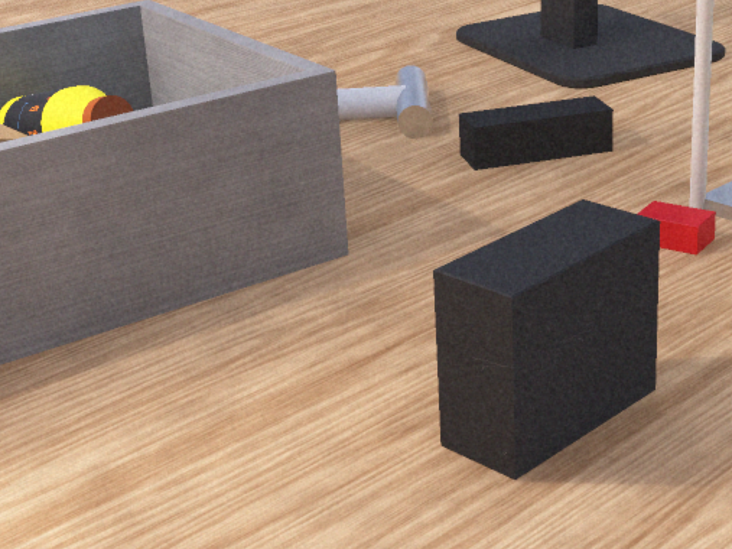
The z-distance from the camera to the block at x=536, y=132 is 1.009m.
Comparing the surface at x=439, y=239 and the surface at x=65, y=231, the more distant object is the surface at x=439, y=239.
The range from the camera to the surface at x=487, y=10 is 1.434m.
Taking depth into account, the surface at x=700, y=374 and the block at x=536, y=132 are 0.333m apart.
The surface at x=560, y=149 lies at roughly 1.019m from the camera.
